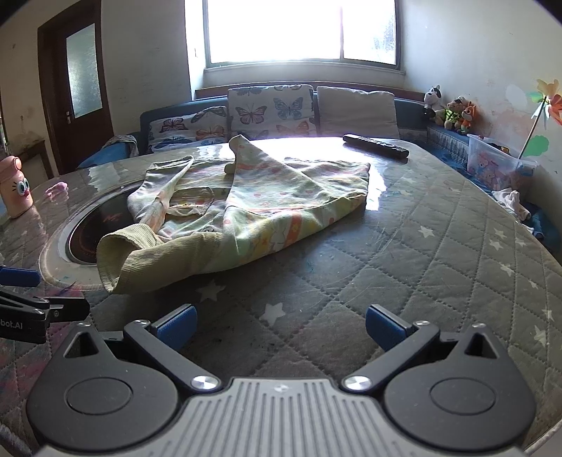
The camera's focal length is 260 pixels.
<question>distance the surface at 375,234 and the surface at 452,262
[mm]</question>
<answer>~93 mm</answer>
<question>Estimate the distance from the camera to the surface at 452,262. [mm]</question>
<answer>~230 mm</answer>
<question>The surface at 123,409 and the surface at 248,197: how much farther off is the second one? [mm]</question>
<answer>~283 mm</answer>
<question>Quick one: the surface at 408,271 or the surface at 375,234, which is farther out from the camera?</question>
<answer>the surface at 375,234</answer>
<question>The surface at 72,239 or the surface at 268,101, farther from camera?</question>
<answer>the surface at 268,101</answer>
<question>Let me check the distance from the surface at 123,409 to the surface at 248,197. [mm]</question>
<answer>~298 mm</answer>
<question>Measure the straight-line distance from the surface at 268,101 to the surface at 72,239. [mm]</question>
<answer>~1659 mm</answer>
